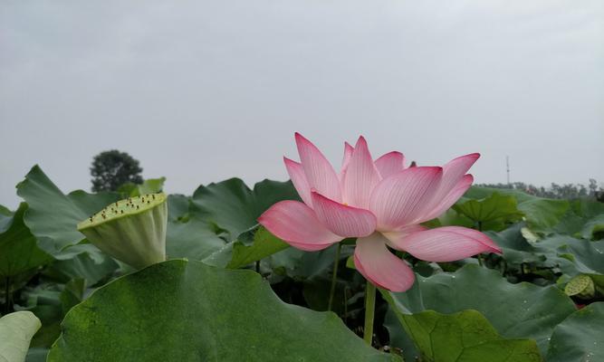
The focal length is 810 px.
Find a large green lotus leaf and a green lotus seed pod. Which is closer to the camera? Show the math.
Large green lotus leaf: pixel (491, 302), depth ≈ 104.5 cm
Green lotus seed pod: pixel (130, 230), depth ≈ 83.4 cm
Comparison: 83.4 < 104.5
Closer to the camera: green lotus seed pod
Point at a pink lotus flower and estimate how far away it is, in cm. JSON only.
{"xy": [376, 211], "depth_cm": 86.8}
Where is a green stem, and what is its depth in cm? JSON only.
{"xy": [334, 278], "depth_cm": 128.6}
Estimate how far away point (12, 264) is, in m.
1.537
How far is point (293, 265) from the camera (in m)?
1.415
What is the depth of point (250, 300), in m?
0.810
